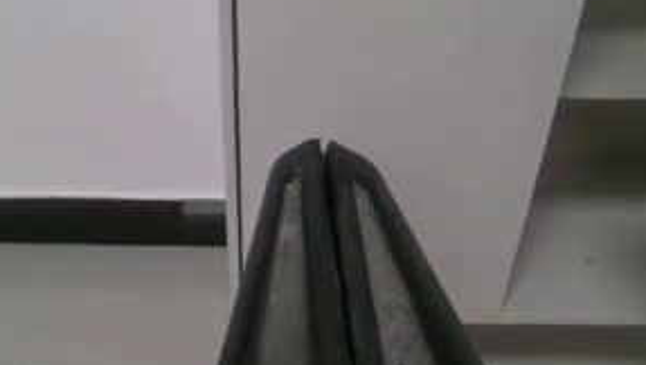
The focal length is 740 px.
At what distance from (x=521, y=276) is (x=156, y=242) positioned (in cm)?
49.7

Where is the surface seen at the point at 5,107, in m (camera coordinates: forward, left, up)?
(0.915, 0.411, 0.098)

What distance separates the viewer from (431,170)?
0.66 meters

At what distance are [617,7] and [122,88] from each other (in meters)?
0.60

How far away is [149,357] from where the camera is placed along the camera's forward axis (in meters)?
0.89

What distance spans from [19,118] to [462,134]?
587 mm

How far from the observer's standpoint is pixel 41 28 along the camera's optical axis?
86.2cm

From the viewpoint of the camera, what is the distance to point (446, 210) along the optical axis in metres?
0.69

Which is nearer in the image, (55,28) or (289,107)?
(289,107)

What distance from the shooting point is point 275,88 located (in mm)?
604

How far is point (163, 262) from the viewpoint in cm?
100.5

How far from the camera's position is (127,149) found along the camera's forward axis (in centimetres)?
95.8

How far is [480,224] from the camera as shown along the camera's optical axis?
70.6 centimetres

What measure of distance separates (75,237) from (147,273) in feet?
0.40

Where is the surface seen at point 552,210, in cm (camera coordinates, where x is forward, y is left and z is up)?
(91.9, -27.8, -3.5)

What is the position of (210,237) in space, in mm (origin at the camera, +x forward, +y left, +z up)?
(1023, 161, -78)

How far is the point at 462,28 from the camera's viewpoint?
23.15 inches

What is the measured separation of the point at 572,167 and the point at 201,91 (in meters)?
0.49

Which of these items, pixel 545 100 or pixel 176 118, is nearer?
pixel 545 100

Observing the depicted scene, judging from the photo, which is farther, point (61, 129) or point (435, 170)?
point (61, 129)

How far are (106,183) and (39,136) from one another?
10.9 centimetres
